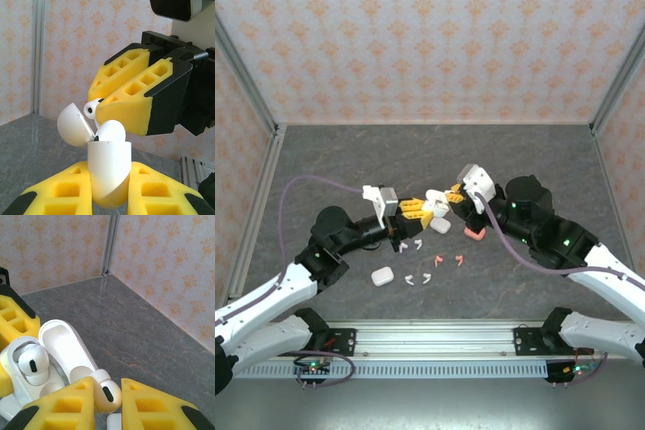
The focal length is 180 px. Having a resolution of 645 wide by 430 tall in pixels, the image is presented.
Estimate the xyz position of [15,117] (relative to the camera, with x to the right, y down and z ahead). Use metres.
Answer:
(-0.425, 0.047, 0.813)

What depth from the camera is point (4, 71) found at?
69.0 cm

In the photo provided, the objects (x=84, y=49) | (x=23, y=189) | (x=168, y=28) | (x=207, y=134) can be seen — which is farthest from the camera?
(x=84, y=49)

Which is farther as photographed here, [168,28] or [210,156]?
[210,156]

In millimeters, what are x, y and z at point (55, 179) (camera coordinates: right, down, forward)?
(-20, 28, 69)

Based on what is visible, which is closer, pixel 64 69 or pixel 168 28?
pixel 168 28

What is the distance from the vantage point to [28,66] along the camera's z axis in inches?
31.49

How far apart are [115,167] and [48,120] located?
0.797 meters

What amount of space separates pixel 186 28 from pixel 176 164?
61.7 cm

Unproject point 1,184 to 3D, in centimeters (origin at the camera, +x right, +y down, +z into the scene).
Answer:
(-27.1, 19.8, 44.6)

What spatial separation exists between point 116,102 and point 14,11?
0.742 metres

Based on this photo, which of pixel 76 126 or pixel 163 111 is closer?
pixel 76 126

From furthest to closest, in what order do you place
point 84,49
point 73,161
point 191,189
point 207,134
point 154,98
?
point 84,49 → point 207,134 → point 73,161 → point 154,98 → point 191,189

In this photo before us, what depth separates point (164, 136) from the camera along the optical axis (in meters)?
0.725

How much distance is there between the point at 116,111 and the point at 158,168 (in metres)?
0.572

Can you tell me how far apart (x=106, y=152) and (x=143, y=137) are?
2.320 ft

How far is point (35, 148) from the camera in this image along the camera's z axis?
23.88 inches

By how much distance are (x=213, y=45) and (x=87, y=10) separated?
67.2 cm

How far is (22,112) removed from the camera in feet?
2.759

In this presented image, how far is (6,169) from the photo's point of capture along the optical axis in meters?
0.499

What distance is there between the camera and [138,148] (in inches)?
30.60

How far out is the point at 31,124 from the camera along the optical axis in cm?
75.3

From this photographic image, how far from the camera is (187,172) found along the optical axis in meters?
0.624
